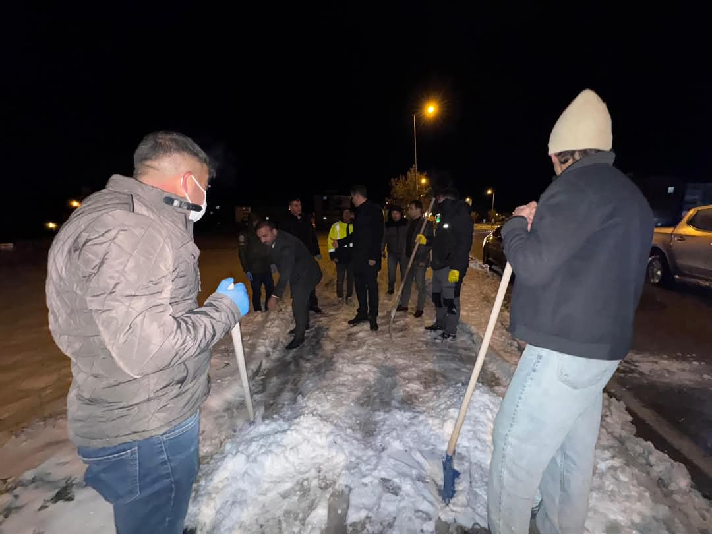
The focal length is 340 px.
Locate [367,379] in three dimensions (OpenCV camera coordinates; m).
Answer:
(0.13, 1.23, 3.75)

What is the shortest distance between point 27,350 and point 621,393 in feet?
24.4

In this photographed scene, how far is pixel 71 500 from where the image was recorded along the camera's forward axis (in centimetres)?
221

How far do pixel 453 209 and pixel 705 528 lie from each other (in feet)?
11.6

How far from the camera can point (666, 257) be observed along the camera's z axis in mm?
7699

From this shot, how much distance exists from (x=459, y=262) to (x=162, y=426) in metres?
3.87

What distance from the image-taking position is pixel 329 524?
6.86 ft

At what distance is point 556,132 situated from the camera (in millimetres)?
1605

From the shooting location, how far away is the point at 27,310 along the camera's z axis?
6602 millimetres

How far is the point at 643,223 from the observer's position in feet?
4.64

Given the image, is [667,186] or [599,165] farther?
[667,186]

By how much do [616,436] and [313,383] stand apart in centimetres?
276

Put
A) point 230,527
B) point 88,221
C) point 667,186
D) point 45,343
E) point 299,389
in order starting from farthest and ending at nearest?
point 667,186
point 45,343
point 299,389
point 230,527
point 88,221

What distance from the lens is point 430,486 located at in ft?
7.59

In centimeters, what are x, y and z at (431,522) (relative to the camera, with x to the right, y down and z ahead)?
(46, 156, 209)

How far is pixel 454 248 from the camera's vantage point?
15.0ft

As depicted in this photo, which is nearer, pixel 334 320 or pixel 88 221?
pixel 88 221

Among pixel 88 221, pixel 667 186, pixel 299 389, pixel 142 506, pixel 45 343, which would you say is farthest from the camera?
pixel 667 186

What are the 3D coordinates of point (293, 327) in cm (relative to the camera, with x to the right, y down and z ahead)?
(-102, 100, 562)

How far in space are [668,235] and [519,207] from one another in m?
8.64

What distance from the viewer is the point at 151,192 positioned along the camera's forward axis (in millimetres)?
1368

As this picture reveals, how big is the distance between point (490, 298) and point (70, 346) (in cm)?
698
